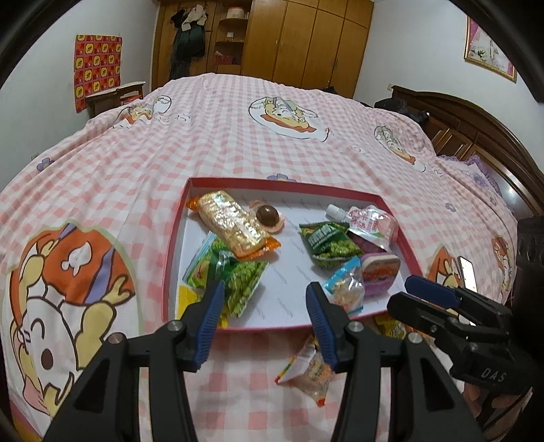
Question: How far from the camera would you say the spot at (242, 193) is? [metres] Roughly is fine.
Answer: 0.26 m.

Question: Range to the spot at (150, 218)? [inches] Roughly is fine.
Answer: 8 in.

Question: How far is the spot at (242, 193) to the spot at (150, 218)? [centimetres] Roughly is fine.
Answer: 12 cm.

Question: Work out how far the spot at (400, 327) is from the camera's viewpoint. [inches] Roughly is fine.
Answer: 7 in.

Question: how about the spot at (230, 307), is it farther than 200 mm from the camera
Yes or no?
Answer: No.

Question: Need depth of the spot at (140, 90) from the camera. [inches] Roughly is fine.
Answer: 61 in.

